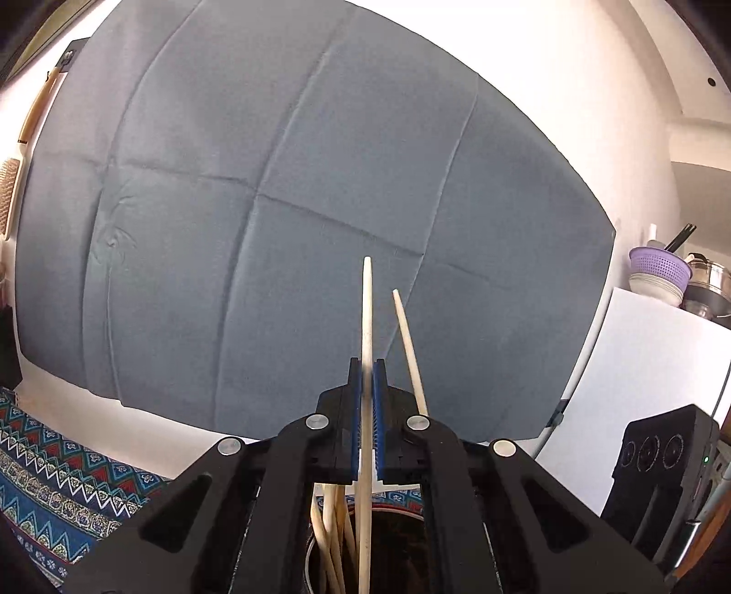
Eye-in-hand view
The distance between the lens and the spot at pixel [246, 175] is 25.3 centimetres.
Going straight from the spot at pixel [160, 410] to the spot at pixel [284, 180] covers 33.2 centimetres.
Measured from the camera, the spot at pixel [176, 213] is 23.8 centimetres away.
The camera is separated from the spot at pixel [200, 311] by 27.1 centimetres.
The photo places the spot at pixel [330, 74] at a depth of 24.8 centimetres.
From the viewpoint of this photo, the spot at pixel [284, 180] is 26.8 centimetres away.
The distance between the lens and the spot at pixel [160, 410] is 28.0 centimetres.
